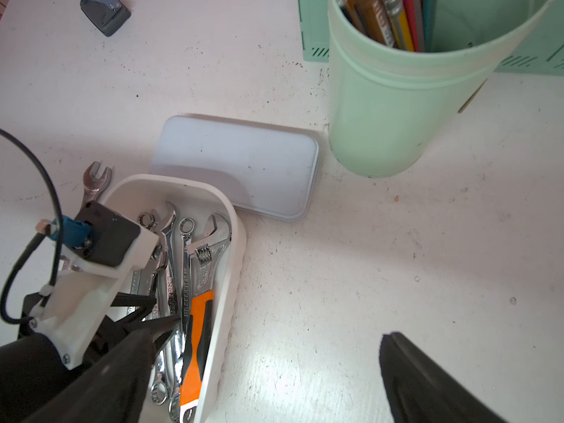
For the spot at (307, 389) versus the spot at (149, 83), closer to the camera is the spot at (307, 389).
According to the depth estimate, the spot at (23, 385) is 127 millimeters from the camera.
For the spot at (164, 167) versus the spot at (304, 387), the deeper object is the spot at (164, 167).
